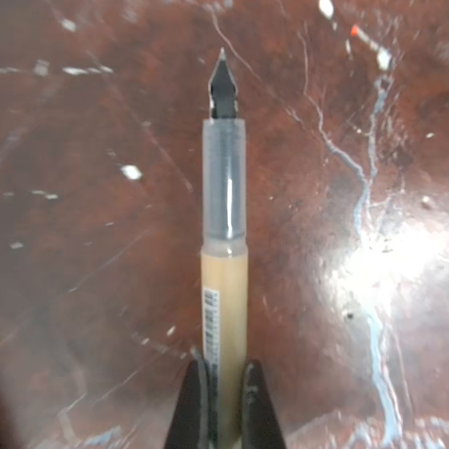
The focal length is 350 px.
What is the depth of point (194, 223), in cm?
10.8
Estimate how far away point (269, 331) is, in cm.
10.9
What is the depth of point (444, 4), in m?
0.099
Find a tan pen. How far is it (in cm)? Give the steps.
Pixel: (224, 274)
Edges: (201, 272), (247, 272)
Size in the image = 247 - 201 = 46 px
Physical size ≈ 1.1 cm
Distance from the camera = focal length · physical size / size in the image = 350 · 1.1 / 46 = 8.4 cm
